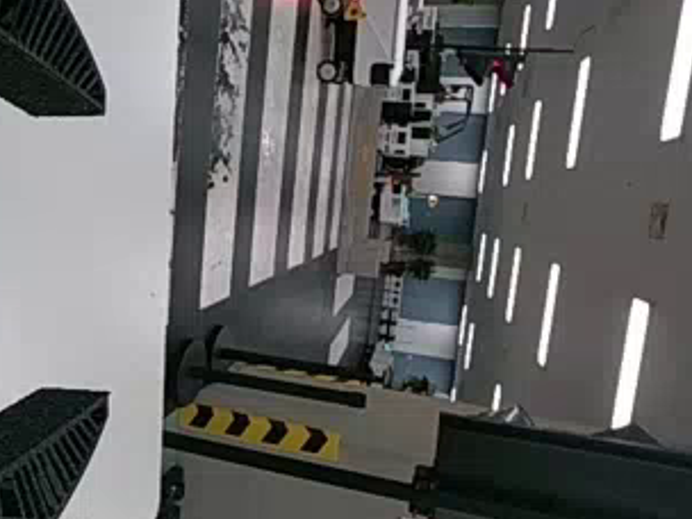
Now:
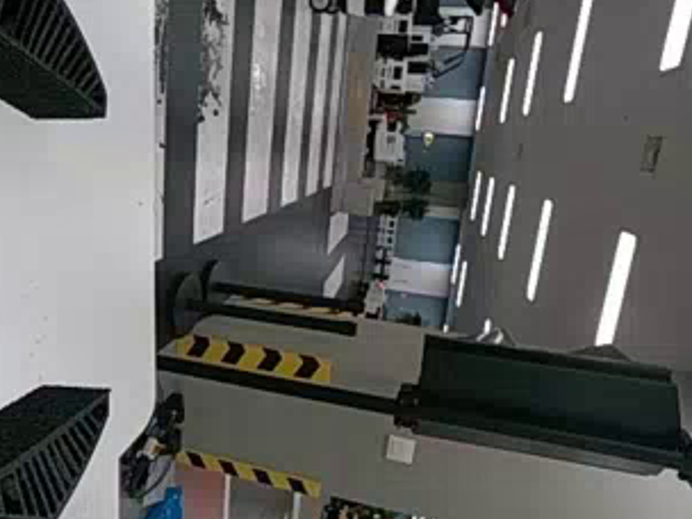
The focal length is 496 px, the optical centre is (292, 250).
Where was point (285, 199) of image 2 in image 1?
[292, 262]
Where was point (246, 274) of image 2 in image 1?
[252, 338]
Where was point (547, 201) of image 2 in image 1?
[554, 265]
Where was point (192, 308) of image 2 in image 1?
[196, 376]
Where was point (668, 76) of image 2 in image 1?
[668, 146]
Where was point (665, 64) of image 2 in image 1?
[666, 135]
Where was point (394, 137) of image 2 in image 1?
[399, 199]
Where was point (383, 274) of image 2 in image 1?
[389, 335]
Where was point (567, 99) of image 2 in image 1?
[570, 164]
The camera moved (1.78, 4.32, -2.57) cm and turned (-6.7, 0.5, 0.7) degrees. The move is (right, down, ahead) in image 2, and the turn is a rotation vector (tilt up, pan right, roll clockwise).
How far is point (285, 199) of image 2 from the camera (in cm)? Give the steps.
Same point in image 1: (292, 262)
Lens distortion: small
Corrected for the turn = (292, 262) rotated by (6.7, -0.5, -0.7) degrees = (287, 204)
Shift in y = 204 − 199 = 5 px, too small to triangulate
Depth ≈ 427.8 cm
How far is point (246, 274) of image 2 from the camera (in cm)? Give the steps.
Same point in image 1: (252, 338)
Lens distortion: small
Corrected for the turn = (252, 338) rotated by (6.7, -0.5, -0.7) degrees = (249, 280)
Shift in y = 280 − 274 = 6 px, too small to triangulate
Depth ≈ 351.9 cm
